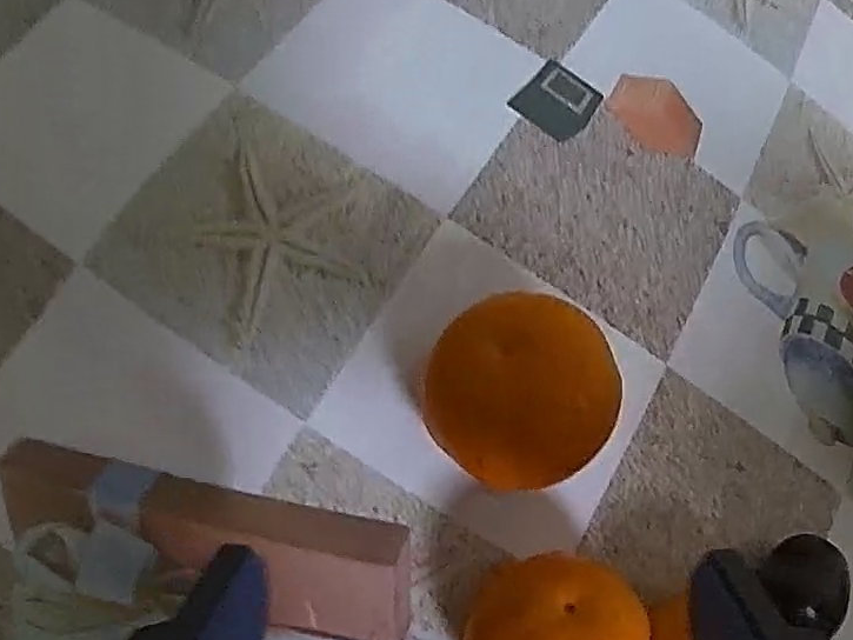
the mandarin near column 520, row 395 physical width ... 3.8 centimetres
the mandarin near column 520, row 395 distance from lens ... 13.2 centimetres
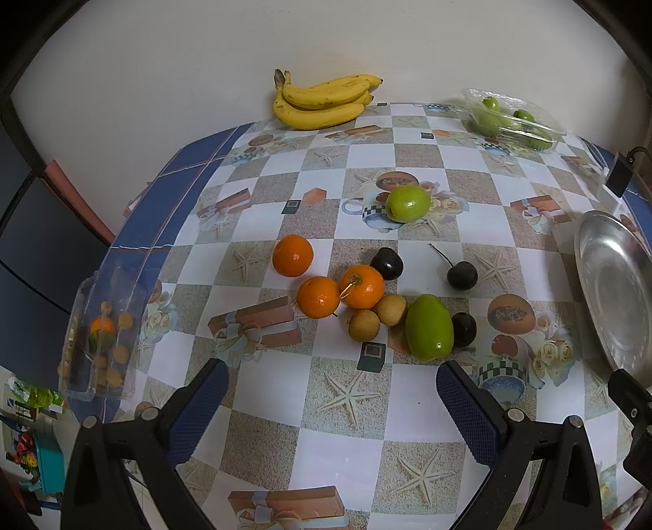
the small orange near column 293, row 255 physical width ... 3.6 centimetres
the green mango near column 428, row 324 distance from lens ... 16.4 centimetres
